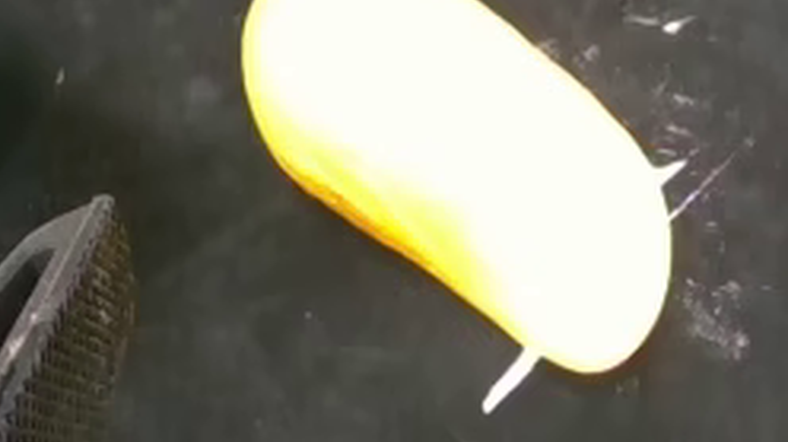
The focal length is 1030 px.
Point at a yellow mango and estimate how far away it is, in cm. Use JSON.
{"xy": [427, 125], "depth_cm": 22.2}
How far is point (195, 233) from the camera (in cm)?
24.9
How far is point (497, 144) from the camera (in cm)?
22.6
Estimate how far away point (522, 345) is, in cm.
26.3
